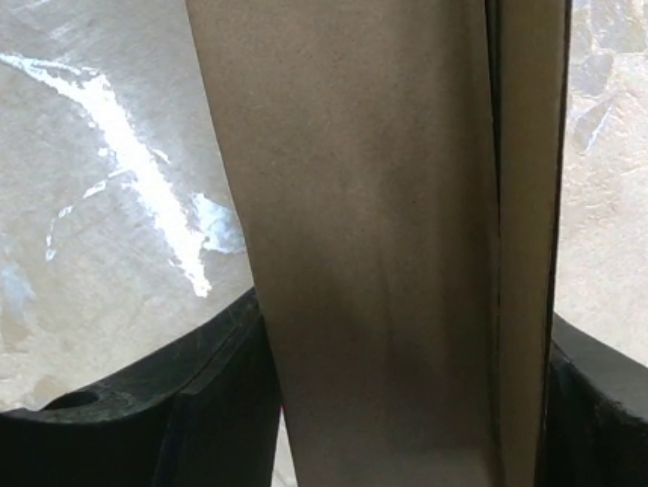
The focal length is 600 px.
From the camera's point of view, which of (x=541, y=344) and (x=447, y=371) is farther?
(x=447, y=371)

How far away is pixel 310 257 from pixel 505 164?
3.9cm

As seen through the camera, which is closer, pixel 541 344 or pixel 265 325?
pixel 541 344

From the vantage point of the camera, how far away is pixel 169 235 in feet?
0.677

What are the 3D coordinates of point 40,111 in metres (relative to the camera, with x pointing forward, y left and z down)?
(0.188, 0.085, -0.040)

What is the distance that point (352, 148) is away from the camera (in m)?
0.103

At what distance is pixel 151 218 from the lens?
20.4 centimetres

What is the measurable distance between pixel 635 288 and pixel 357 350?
0.552ft

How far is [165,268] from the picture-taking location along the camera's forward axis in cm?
21.0

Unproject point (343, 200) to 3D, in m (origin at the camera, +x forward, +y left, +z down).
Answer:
(0.107, -0.004, -0.008)

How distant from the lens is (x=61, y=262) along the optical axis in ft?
0.675

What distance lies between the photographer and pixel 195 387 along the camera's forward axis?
0.081 m

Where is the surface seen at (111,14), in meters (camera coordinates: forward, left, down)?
(0.180, 0.063, -0.068)

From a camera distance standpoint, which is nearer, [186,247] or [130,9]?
[130,9]

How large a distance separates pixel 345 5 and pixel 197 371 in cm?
6.0

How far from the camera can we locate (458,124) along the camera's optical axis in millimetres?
99

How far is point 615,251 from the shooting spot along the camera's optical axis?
0.228 m

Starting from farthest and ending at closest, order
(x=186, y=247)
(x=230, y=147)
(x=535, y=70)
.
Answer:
(x=186, y=247), (x=230, y=147), (x=535, y=70)

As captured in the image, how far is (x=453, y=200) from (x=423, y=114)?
0.017 meters

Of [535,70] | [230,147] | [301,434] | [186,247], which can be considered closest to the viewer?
[535,70]

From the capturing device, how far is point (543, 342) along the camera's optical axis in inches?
3.58

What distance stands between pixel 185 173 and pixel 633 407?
16.3 cm

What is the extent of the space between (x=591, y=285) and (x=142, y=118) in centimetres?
17.9
